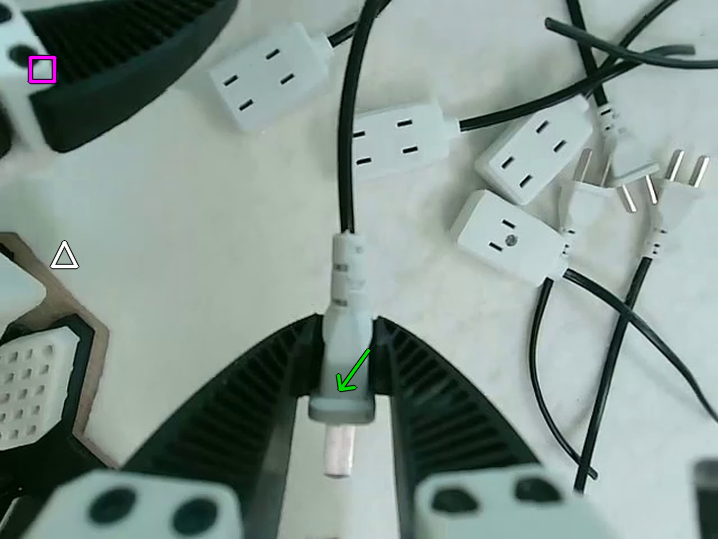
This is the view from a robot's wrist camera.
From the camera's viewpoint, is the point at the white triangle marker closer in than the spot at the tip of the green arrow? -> Nope.
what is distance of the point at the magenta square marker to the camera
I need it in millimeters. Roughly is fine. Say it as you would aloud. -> One hundred seven millimetres.
